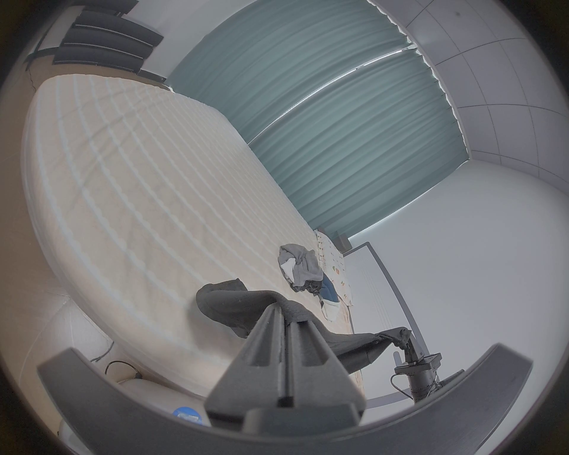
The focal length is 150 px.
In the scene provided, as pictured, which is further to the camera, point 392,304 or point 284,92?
point 284,92

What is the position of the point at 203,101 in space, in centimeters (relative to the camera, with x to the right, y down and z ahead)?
(-96.2, -151.4, 139.7)

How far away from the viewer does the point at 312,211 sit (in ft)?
6.128

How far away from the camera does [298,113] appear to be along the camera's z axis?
139.4cm

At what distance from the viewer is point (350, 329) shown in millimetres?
945

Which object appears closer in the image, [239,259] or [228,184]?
[239,259]

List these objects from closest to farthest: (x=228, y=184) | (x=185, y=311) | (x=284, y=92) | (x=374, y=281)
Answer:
(x=185, y=311) < (x=228, y=184) < (x=374, y=281) < (x=284, y=92)

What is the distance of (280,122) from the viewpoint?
146.1cm

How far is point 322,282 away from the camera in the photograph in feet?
2.679

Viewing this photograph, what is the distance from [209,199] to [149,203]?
22.2 cm

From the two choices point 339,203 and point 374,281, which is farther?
point 339,203

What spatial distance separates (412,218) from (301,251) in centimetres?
151.4

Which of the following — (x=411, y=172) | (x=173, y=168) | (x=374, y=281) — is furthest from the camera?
(x=411, y=172)

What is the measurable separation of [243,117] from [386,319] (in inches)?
89.80

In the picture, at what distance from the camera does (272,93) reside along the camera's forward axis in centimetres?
131.8

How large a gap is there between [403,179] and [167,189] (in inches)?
86.41

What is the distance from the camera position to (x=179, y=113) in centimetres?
57.6

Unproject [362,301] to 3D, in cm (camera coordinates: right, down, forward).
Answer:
(64.1, 60.2, 108.5)

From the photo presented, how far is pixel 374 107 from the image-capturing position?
4.085ft

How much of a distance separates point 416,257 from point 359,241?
2.443 feet

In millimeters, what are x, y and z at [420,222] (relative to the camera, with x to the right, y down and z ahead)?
(1435, -46, 1280)

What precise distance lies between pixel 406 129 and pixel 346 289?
6.118 ft

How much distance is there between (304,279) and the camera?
64.0 centimetres
